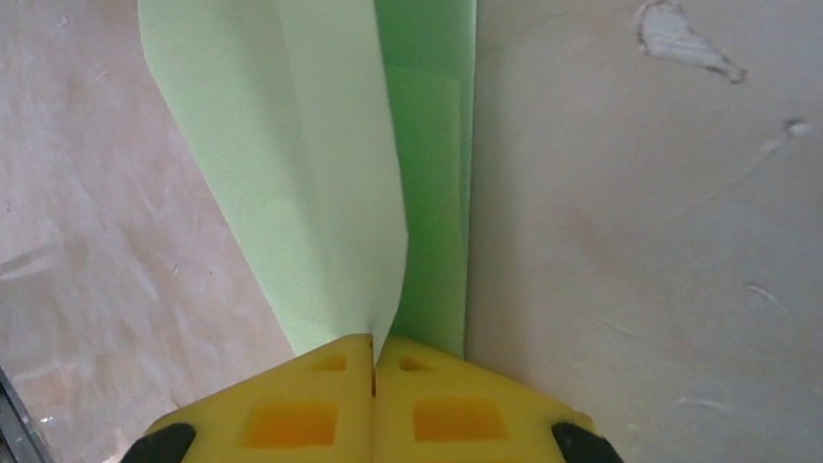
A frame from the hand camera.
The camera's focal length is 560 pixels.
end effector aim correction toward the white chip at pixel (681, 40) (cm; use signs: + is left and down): -3, -6
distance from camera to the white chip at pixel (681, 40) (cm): 6
